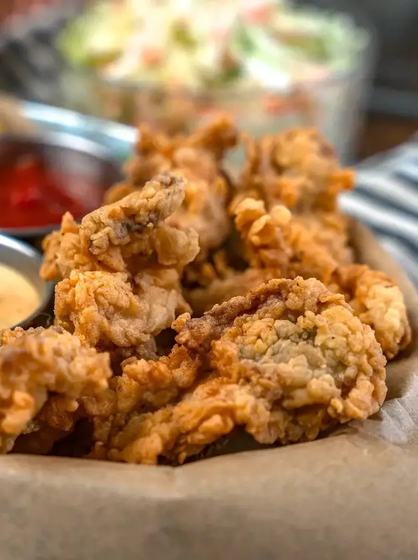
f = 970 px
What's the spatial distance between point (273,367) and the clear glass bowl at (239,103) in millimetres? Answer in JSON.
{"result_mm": 250}
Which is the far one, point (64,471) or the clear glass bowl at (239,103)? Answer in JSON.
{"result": "clear glass bowl at (239,103)"}
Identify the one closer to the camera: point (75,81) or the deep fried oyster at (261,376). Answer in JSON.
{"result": "deep fried oyster at (261,376)"}
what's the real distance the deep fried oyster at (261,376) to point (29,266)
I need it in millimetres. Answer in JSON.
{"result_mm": 94}
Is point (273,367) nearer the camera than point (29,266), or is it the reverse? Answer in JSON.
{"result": "point (273,367)"}
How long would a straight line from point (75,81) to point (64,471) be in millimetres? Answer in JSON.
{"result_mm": 290}
